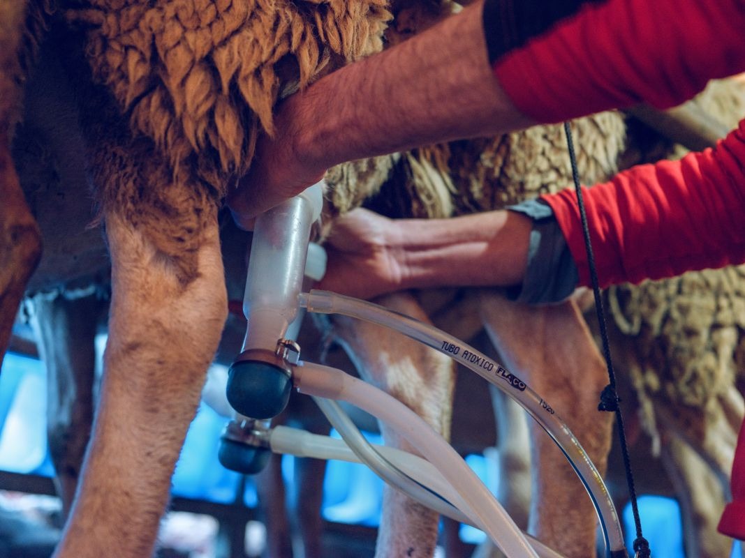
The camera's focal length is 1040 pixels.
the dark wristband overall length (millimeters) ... 91
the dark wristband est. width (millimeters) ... 39
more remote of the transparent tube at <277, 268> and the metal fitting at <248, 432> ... metal fitting
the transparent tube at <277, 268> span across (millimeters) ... 38
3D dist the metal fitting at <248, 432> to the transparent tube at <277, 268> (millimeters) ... 181
